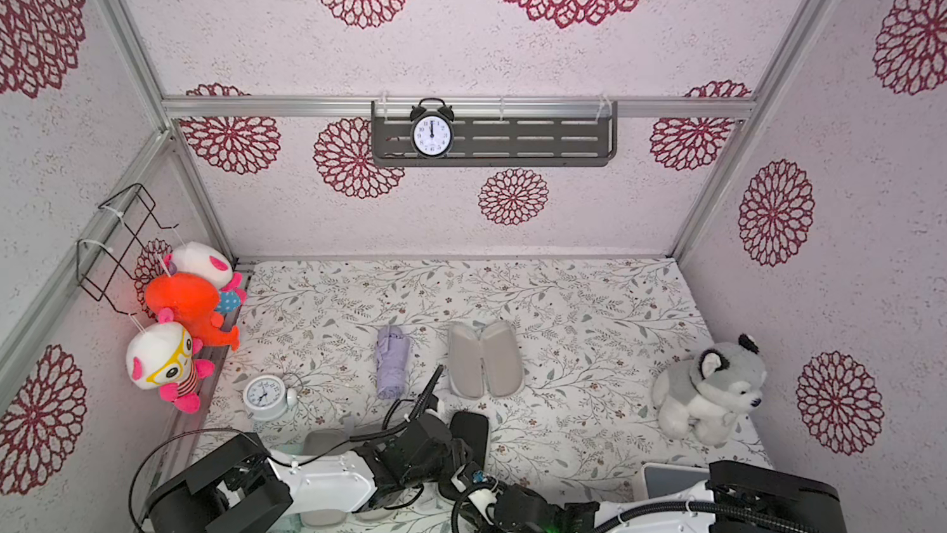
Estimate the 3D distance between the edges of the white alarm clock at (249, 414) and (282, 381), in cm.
8.9
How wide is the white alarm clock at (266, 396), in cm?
10.1
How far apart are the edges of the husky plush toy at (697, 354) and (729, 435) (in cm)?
20.3
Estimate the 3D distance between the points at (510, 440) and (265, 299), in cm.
67.1
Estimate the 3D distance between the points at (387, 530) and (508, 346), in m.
0.447
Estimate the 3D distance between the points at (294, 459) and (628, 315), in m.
0.875
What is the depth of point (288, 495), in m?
0.468
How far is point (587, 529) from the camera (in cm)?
62.3
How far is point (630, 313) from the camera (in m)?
1.129
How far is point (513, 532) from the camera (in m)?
0.641
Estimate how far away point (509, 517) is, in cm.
64.1
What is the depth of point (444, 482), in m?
0.779
